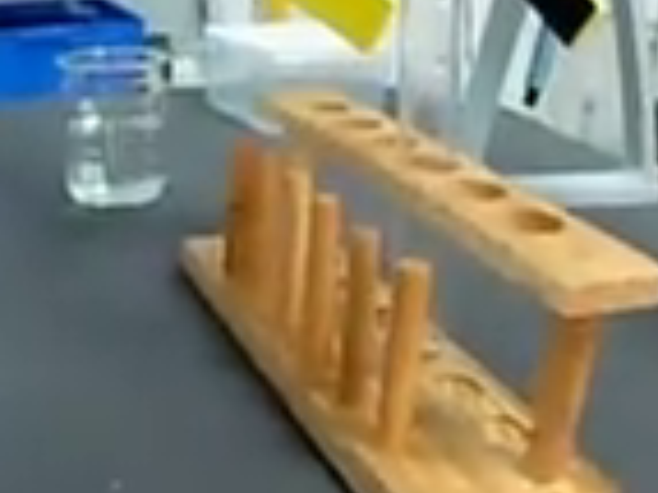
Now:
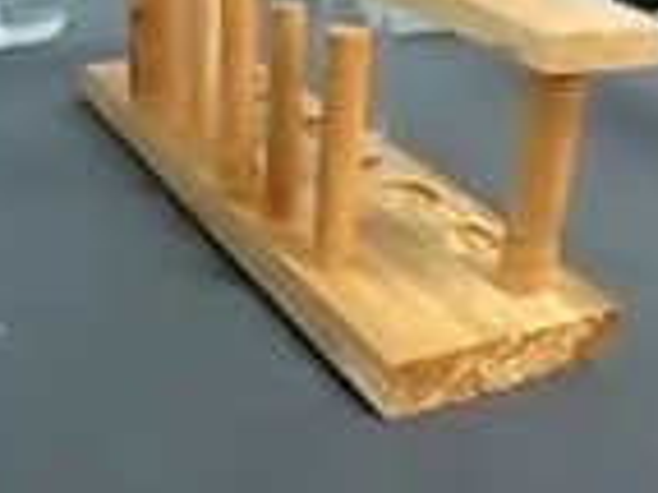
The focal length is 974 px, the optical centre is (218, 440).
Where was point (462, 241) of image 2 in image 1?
[498, 432]
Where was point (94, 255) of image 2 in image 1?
[189, 423]
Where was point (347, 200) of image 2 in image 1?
[404, 398]
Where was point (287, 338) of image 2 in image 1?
out of view
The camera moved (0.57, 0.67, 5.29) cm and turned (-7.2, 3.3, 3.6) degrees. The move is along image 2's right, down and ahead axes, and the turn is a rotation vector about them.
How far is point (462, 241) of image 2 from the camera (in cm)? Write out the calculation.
Match in image 1: (498, 432)
Lens distortion: too large to triangulate
Estimated depth ≈ 25.0 cm
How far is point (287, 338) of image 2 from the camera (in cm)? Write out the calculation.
Match in image 1: out of view, so can't triangulate
Estimated depth ≈ 23.9 cm
